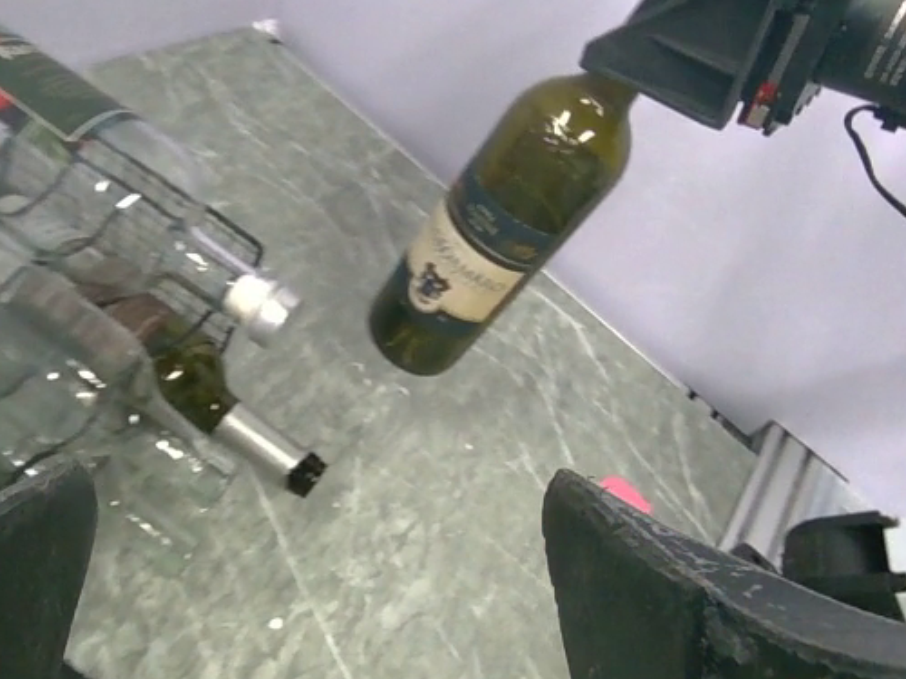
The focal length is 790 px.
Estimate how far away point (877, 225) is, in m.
0.658
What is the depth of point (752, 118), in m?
0.339
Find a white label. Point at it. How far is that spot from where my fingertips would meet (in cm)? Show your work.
Where the fingertips would meet: at (315, 481), depth ≈ 14.9 cm
White label: at (459, 283), depth ≈ 47.9 cm
Ahead = object depth - fingertip depth = 47.9 - 14.9 = 33.0 cm
Right of the fingertips ≈ 7.4 cm
Down from the fingertips ≈ -8.2 cm
Total distance = sqrt(ahead^2 + right^2 + down^2) = sqrt(33.0^2 + 7.4^2 + (-8.2)^2) = 34.8 cm
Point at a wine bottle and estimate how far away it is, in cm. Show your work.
Pixel: (539, 176)
Edges: (453, 183), (551, 255)
Apparent size = sqrt((551 - 453)^2 + (255 - 183)^2) = 122 px
Actual size ≈ 7.1 cm
Distance from the camera = focal length * actual size / apparent size = 790 * 7.1 / 122 = 46.0 cm
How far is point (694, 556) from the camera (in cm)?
10.1
